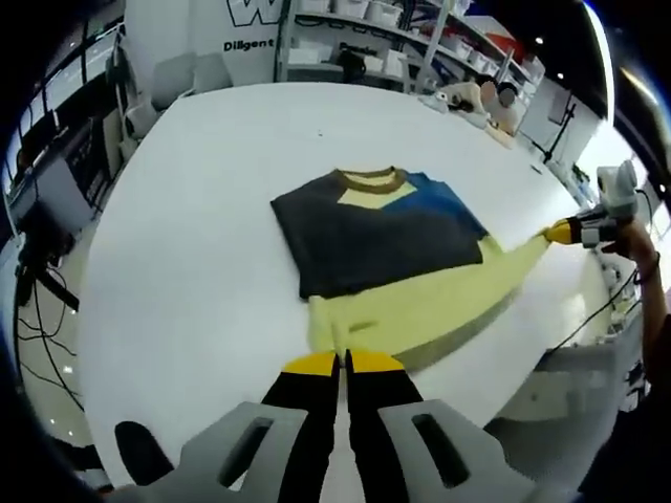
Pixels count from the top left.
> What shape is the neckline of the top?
Round
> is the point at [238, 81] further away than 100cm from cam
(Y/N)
Y
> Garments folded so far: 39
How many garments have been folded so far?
39 garments
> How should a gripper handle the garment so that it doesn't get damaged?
Pinch the fabric gently near an edge and move it slowly so it doesn't stretch or snag.
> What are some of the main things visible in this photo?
A color-blocked sweater on a white table, grippers with yellow tips, shelves with bins, cables and people in the background.
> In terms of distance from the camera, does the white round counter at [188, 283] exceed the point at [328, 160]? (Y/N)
N
